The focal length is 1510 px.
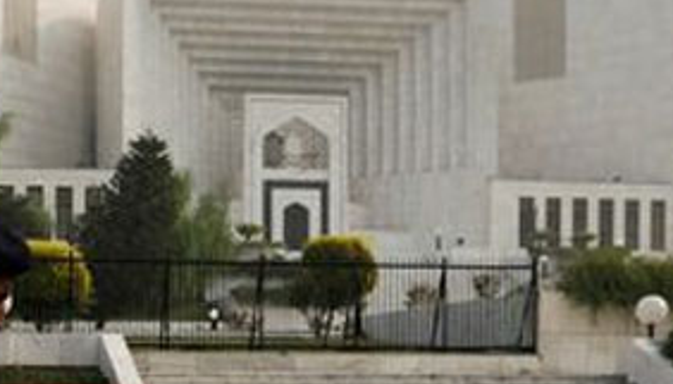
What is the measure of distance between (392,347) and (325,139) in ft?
178

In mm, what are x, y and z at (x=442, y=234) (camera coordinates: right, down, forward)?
(5430, 2207, 77558)

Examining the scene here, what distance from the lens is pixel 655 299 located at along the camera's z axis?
2124 cm

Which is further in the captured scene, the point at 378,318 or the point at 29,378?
the point at 378,318

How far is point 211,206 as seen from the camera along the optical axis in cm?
5620

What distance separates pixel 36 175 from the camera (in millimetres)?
76430

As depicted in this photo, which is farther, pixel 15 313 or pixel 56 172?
pixel 56 172

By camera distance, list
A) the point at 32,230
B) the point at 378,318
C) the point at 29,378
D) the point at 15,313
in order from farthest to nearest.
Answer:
the point at 32,230 → the point at 378,318 → the point at 15,313 → the point at 29,378

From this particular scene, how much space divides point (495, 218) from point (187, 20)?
62.4ft

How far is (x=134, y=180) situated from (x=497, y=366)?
104 ft

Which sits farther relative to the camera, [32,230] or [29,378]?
[32,230]

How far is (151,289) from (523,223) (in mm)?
48131

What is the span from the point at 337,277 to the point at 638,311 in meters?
5.72

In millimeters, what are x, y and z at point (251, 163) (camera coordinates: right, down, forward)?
(-4216, -1416, 75260)

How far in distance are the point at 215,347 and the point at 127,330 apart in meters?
3.43

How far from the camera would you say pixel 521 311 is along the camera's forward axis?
951 inches

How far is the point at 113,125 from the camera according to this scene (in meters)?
79.8

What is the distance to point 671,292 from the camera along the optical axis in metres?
23.5

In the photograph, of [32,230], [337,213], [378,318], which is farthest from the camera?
[337,213]

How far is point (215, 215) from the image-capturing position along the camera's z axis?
5528 centimetres

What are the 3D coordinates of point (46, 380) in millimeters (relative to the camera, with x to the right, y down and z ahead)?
(-3536, 2297, 18292)

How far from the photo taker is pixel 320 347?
21.2m

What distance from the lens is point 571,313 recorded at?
74.7 ft
